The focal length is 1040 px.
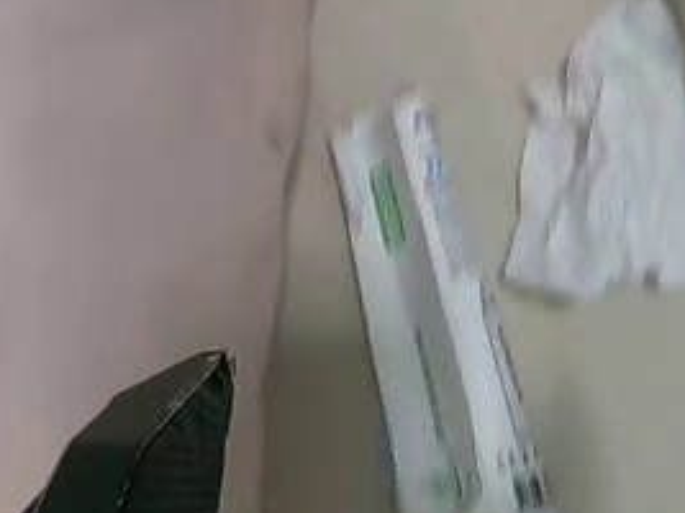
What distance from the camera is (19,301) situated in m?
0.208

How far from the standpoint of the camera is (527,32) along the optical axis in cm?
28.8

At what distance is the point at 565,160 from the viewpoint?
27.9 centimetres

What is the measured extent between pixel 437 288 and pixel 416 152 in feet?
0.125

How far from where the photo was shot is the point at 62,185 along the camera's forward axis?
214 millimetres

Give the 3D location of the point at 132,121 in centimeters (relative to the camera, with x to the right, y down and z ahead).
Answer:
(-4.4, -2.9, 22.6)

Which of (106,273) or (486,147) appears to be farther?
(486,147)

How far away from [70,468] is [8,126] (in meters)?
0.137

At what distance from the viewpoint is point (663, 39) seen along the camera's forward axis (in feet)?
0.922

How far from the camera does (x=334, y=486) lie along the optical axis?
0.918ft

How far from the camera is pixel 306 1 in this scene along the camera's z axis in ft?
0.965

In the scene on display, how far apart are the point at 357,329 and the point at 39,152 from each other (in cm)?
10.3

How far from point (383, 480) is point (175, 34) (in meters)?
0.127

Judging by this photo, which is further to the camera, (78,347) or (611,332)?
(611,332)

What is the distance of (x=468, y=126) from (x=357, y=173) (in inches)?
1.30

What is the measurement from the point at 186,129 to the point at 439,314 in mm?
83

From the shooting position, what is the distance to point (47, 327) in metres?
0.211

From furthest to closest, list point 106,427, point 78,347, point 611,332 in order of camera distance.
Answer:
point 611,332, point 78,347, point 106,427

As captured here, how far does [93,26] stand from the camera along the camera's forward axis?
21.9 cm

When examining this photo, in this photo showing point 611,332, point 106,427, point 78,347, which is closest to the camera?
point 106,427

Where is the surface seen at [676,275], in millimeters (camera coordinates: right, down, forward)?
(91, 5, 274)

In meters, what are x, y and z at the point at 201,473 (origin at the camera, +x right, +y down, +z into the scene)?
(-0.013, 0.021, 0.101)

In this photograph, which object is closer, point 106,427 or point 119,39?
point 106,427
